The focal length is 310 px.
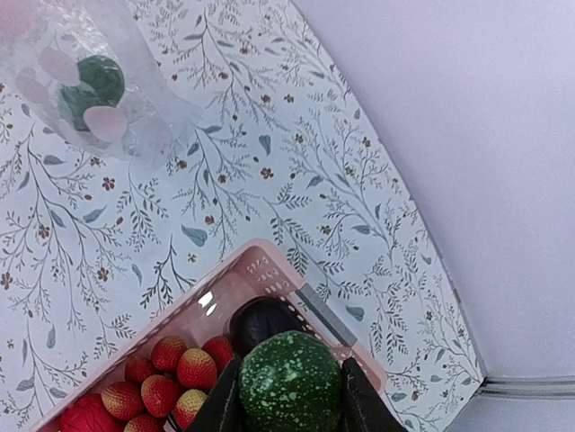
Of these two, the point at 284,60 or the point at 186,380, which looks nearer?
the point at 186,380

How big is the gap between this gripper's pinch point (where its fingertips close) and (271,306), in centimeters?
19.3

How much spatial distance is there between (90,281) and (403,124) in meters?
0.51

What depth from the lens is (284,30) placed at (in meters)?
0.52

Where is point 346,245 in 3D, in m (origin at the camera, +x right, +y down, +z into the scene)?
(0.078, 0.043, 0.410)

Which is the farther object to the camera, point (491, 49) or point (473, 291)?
point (473, 291)

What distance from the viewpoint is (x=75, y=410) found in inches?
7.35

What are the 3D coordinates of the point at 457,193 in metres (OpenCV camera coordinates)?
(0.269, -0.032, 0.437)

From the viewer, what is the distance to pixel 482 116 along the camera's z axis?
1.177 feet

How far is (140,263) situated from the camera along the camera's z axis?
303mm

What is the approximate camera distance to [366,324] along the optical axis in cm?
38.4

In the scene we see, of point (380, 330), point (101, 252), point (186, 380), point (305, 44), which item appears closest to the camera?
point (186, 380)

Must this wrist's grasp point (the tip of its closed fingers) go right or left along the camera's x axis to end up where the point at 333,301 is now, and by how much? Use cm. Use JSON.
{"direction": "right", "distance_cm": 5.6}

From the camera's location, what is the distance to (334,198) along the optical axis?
428 mm

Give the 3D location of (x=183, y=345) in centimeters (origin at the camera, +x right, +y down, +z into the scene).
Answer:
(-10.4, 13.0, 27.2)

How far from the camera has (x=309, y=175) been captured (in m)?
0.42

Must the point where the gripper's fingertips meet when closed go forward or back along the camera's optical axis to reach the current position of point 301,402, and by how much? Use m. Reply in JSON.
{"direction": "back", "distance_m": 0.026}

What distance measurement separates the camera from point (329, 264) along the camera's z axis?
1.283ft

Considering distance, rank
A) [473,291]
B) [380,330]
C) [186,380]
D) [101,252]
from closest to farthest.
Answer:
[186,380], [101,252], [380,330], [473,291]

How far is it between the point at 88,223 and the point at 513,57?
55.7cm

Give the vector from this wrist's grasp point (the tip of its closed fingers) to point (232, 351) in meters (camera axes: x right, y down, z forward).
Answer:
(-0.057, 0.083, 0.184)

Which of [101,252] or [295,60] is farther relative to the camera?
[295,60]

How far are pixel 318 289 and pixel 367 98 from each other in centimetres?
35.1

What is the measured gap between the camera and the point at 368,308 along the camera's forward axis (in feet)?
1.29

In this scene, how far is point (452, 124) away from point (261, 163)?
0.29m

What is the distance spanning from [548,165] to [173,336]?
1.617 ft

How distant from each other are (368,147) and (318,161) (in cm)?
11.0
